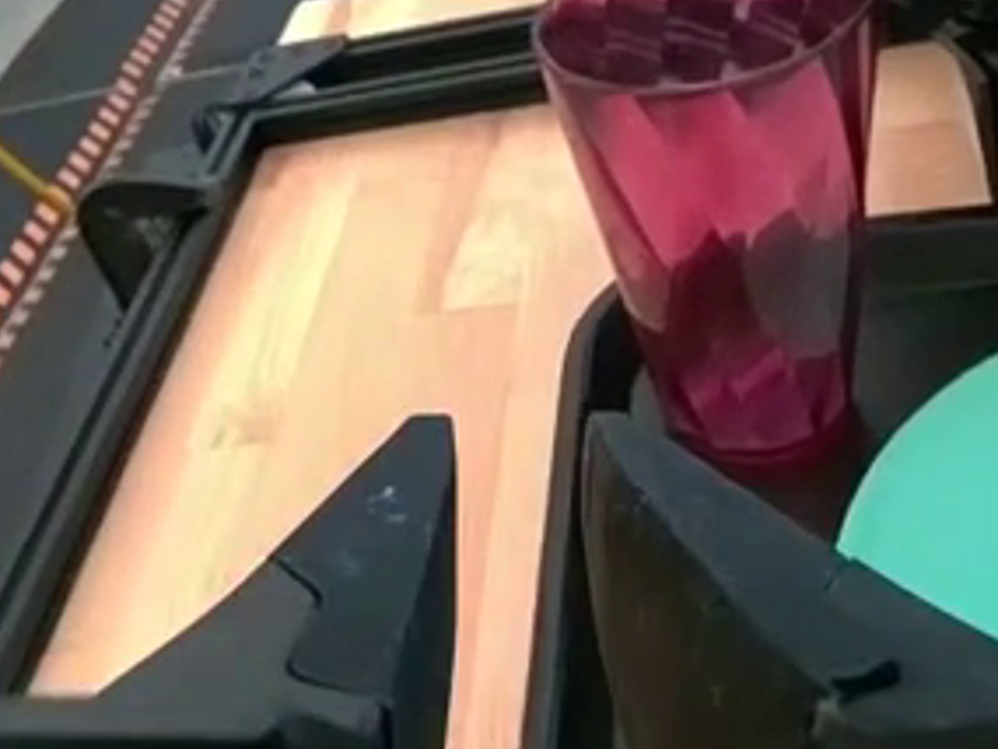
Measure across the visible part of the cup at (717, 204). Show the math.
Physical size: about 7.5 cm
Opposite edges: (590, 204), (863, 204)
Size in the image = 863 - 590 = 273 px
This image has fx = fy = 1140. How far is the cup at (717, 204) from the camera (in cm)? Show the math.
Distance = focal length * physical size / size in the image = 1140 * 7.5 / 273 = 31.3 cm
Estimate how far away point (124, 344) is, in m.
0.492
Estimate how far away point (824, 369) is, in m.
0.345
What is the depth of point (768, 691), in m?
0.062
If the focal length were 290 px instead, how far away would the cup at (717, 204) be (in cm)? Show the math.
Distance = focal length * physical size / size in the image = 290 * 7.5 / 273 = 8.0 cm
